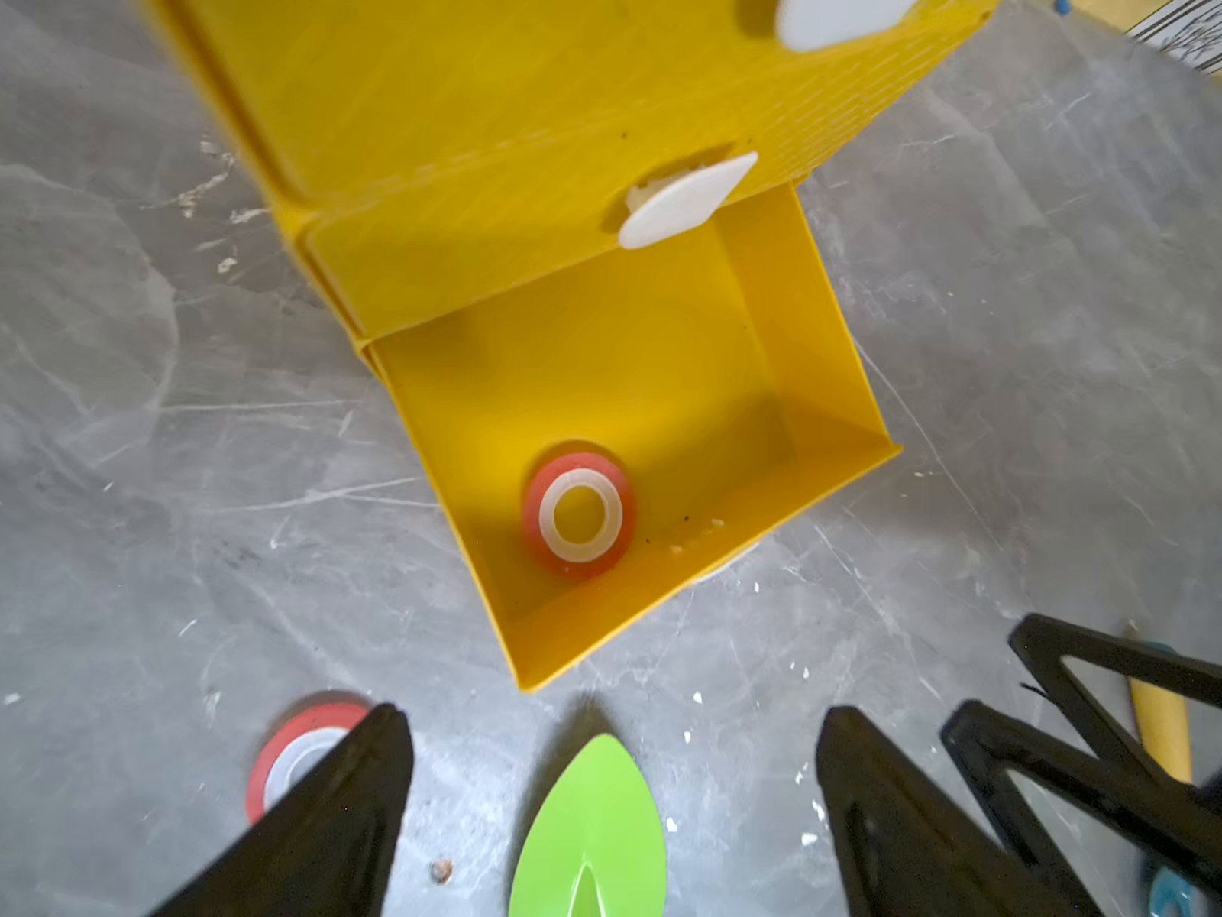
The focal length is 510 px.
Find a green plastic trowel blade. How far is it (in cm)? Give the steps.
Pixel: (590, 867)
Edges: (531, 826), (661, 826)
Span in pixels = 661 - 531 = 130 px
Real span ≈ 6.0 cm
Distance = focal length × real span / span in pixels = 510 × 6.0 / 130 = 23.5 cm
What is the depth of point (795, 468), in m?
0.270
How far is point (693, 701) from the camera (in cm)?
25.9
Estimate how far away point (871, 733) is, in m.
0.082
